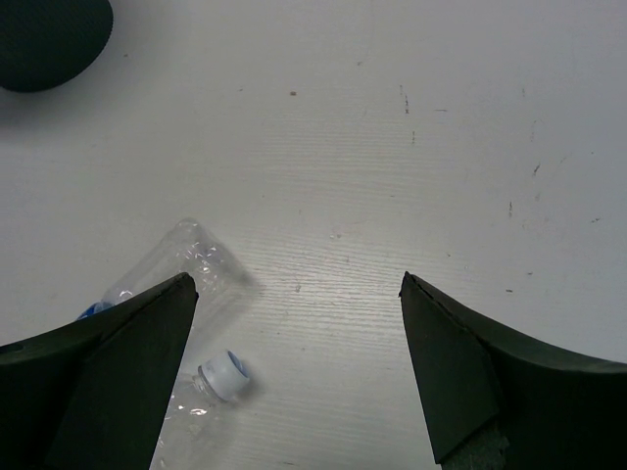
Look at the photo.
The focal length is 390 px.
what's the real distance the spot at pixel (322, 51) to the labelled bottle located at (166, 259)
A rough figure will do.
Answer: Measured point to point, the spot at pixel (322, 51) and the labelled bottle located at (166, 259) are 26 cm apart.
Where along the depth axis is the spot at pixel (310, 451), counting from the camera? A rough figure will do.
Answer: From the viewpoint of this photo, the spot at pixel (310, 451) is 28 cm away.
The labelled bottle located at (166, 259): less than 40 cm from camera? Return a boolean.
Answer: True
